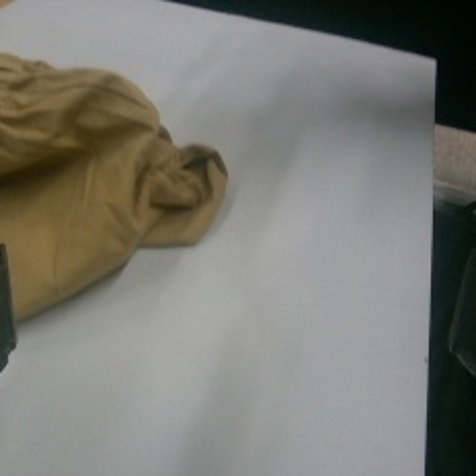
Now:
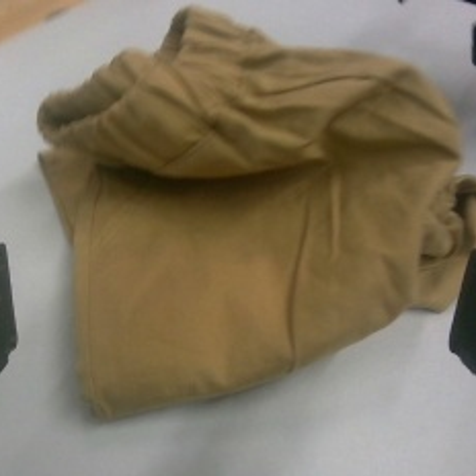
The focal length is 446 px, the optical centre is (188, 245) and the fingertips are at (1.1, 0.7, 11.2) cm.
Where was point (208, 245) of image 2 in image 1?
[6, 223]
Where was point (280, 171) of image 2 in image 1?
[53, 161]
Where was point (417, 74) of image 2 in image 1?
[120, 78]
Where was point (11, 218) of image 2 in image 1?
out of view
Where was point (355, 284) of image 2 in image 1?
[91, 226]
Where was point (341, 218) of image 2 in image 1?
[91, 185]
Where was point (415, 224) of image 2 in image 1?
[125, 177]
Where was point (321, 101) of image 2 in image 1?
[53, 106]
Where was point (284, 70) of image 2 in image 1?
[36, 88]
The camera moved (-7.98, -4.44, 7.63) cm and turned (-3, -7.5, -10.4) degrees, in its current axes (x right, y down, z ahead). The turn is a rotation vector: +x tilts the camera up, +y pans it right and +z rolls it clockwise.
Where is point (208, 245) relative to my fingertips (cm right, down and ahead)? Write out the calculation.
In image 1: (6, 223)
Lens distortion: small
Without the rotation = (6, 223) rotated by (3, 7.5, 10.4) degrees = (79, 175)
Parallax in x = 79 − 208 = -129 px
Pixels from centre = 79 − 188 = -109 px
Depth = (focal length × move right − pixels from centre × move ahead) ÷ parallax = (446 × (-7.98) − (-109) × 7.63) ÷ (-129) = (-3559.08 − (-831.67)) ÷ (-129) = -2727.41 ÷ (-129) = 21.1 cm
Right of the camera = (x − centre x) × depth ÷ focal length = (208 − 188) × 21.1 ÷ 446 = 0.9 cm
Down from the camera = (y − centre y) × depth ÷ focal length = (245 − 245) × 21.1 ÷ 446 = 0.0 cm
From the fingertips = (right, down, depth) − fingertips = (0.9, 0.0, 21.1) − (1.1, 0.7, 11.2) = (-0.2, -0.7, 9.9) cm
Between the fingers? no
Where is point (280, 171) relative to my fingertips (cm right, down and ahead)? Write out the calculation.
In image 1: (53, 161)
Lens distortion: small
Without the rotation = (53, 161) rotated by (3, 7.5, 10.4) degrees = (132, 122)
Parallax in x = 132 − 280 = -148 px
Pixels from centre = 132 − 188 = -56 px
Depth = (focal length × move right − pixels from centre × move ahead) ÷ parallax = (446 × (-7.98) − (-56) × 7.63) ÷ (-148) = (-3559.08 − (-427.28)) ÷ (-148) = -3131.8 ÷ (-148) = 21.2 cm
Right of the camera = (x − centre x) × depth ÷ focal length = (280 − 188) × 21.2 ÷ 446 = 4.4 cm
Down from the camera = (y − centre y) × depth ÷ focal length = (171 − 245) × 21.2 ÷ 446 = -3.5 cm
From the fingertips = (right, down, depth) − fingertips = (4.4, -3.5, 21.2) − (1.1, 0.7, 11.2) = (3.3, -4.2, 10.0) cm
Between the fingers? no
